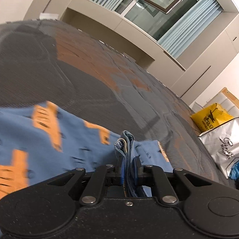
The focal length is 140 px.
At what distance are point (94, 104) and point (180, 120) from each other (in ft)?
2.063

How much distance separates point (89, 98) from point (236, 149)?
0.835 metres

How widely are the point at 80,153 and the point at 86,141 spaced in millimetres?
26

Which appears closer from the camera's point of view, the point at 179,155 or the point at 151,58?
the point at 179,155

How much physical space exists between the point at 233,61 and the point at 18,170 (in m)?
2.782

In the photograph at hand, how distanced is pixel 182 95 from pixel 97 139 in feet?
7.226

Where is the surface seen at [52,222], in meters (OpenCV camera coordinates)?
(-0.029, 0.042, 0.040)

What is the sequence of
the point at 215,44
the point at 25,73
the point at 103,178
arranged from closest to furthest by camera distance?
the point at 103,178 → the point at 25,73 → the point at 215,44

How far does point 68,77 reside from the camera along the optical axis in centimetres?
33.7

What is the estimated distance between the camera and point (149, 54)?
1.676 m

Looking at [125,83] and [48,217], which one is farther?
[125,83]

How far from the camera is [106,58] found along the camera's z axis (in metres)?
0.746

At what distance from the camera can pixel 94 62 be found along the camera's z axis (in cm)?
55.5

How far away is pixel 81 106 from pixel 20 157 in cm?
18.0

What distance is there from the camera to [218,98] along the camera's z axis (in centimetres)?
147.8

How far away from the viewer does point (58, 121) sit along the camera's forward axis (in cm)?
19.7

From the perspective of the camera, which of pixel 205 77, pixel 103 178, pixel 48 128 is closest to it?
pixel 103 178

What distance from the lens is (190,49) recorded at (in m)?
1.919

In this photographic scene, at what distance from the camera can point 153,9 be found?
190.1cm

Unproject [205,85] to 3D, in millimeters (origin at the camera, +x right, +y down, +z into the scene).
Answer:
(1462, -598, 1997)

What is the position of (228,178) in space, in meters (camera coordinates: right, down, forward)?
(0.718, 0.386, 0.643)

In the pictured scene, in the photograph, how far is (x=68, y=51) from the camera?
1.579ft
